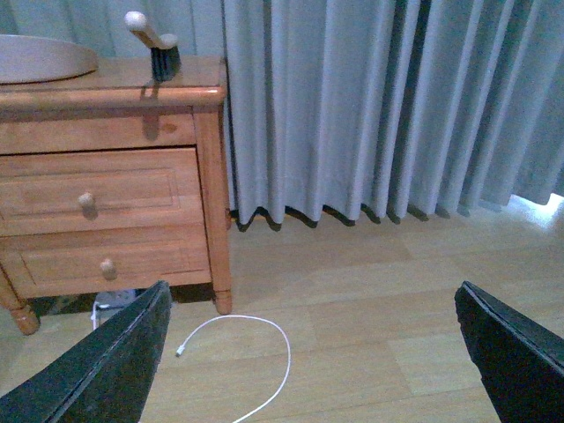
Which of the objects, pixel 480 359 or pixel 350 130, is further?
pixel 350 130

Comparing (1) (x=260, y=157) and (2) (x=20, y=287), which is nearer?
(2) (x=20, y=287)

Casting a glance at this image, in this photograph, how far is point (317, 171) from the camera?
3.093ft

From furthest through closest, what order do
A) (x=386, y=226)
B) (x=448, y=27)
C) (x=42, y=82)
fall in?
1. (x=386, y=226)
2. (x=448, y=27)
3. (x=42, y=82)

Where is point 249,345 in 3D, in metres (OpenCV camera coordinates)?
(-0.070, 0.284, 0.760)

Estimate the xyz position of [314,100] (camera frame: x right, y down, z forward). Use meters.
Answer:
(0.081, -0.290, 0.888)

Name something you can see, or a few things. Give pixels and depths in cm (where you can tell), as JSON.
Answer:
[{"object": "loose white cable", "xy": [289, 354]}, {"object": "grey curtain", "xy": [378, 107], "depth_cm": 90.3}]

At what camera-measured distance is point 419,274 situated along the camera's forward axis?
3.191ft

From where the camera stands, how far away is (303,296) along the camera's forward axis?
0.902m

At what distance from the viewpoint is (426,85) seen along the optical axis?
885 millimetres

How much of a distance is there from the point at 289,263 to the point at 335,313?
0.215m

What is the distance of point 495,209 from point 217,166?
1.052 m

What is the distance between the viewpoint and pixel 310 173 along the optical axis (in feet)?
3.121

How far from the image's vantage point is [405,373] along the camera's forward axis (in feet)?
2.328

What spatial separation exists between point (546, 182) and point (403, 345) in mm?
671

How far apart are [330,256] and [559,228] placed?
0.773m

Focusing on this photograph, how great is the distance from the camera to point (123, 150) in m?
0.574

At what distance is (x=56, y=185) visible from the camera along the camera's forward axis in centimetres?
57.7
